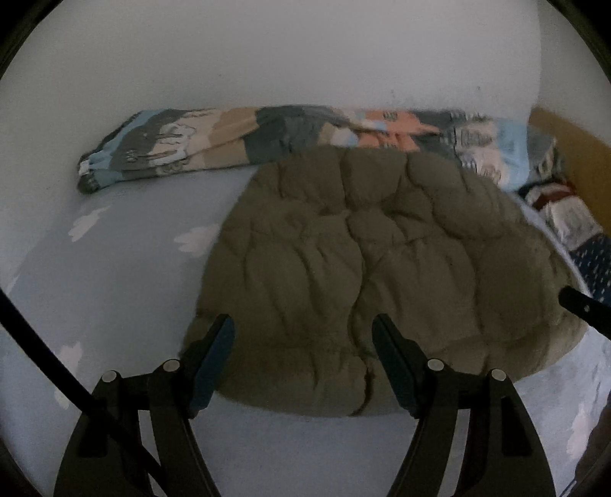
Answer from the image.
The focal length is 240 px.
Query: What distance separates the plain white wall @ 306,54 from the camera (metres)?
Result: 0.682 metres.
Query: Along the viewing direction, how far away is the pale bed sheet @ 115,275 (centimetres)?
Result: 27.9 centimetres.
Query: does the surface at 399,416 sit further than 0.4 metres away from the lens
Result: No.
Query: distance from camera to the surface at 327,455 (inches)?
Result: 5.6 inches.
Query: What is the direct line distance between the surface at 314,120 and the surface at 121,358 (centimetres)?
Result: 58.7 centimetres.
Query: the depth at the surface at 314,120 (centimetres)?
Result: 49.8 centimetres.
